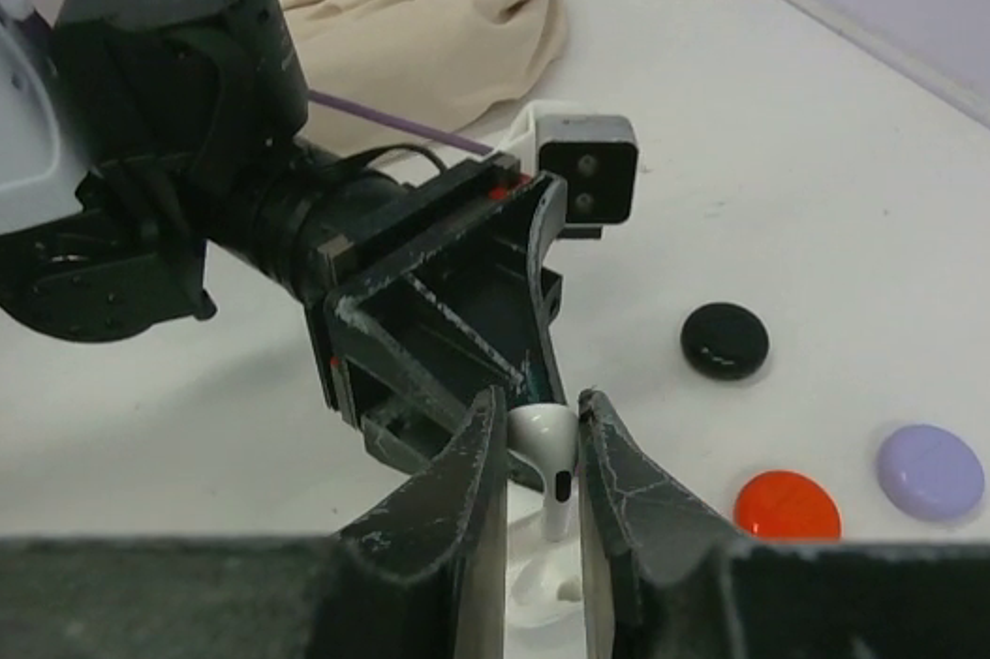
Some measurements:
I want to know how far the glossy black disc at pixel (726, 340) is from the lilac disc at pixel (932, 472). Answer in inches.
4.7in.
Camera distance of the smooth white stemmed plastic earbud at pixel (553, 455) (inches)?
5.7in.
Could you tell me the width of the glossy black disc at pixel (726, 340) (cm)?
4.8cm.
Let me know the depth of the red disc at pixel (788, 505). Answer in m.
0.340m.
